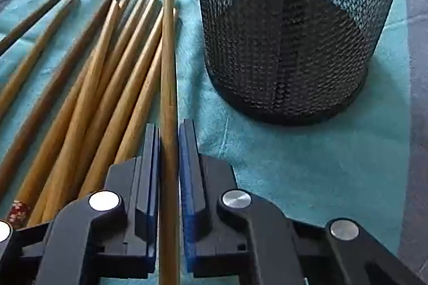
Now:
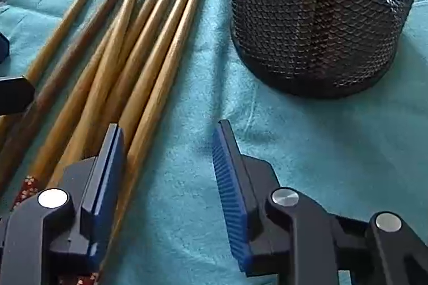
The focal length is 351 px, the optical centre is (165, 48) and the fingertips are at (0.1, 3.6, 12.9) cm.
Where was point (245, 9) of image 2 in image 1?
[217, 41]
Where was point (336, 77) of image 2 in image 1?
[305, 105]
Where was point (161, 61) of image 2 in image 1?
[138, 90]
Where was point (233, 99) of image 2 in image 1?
[207, 126]
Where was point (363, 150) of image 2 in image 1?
[333, 175]
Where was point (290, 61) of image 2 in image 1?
[259, 92]
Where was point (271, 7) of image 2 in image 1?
[241, 40]
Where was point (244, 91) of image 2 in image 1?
[217, 119]
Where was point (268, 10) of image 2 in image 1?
[238, 43]
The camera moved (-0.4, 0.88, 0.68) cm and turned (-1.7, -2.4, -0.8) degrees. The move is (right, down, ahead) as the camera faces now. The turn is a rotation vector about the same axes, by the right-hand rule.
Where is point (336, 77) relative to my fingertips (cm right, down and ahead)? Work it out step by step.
Same point in image 1: (305, 105)
Lens distortion: too large to triangulate
Depth ≈ 12.3 cm
Right of the camera ≈ 6.5 cm
Down from the camera ≈ 1.1 cm
Offset = (right, down, depth) - fingertips = (6.5, 1.1, 12.3) - (0.1, 3.6, 12.9) = (6.4, -2.5, -0.6) cm
Between the fingers? no
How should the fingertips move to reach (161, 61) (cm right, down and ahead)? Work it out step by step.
Same point in image 1: (138, 90)
Lens distortion: small
Without the rotation = (138, 90) rotated by (1.7, 2.4, 0.8) degrees = (152, 79)
Shift in y = 79 - 61 = 18 px
Pixels from centre = 79 - 48 = 31 px
Depth = (focal length × move down - pixels from centre × move ahead) / shift = (351 × 0.88 - 31 × 0.68) / 18 = (308.88 - 21.08) / 18 = 287.8 / 18 = 16.0 cm
Right of the camera = (x - centre x) × depth / focal length = (161 - 165) × 16.0 / 351 = -0.2 cm
Down from the camera = (y - centre y) × depth / focal length = (61 - 48) × 16.0 / 351 = 0.6 cm
Offset = (right, down, depth) - fingertips = (-0.2, 0.6, 16.0) - (0.1, 3.6, 12.9) = (-0.3, -3.0, 3.1) cm
Between the fingers? no
